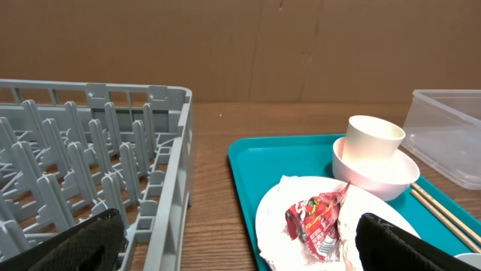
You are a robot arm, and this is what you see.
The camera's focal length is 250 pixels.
Q: From the camera's view, to sweep the wooden stick at (464, 239) away from the gripper, do you sweep to the right?
A: Yes.
Q: Gripper's leading side when heading for the wooden stick at (464, 239), camera view: left or right?
A: Right.
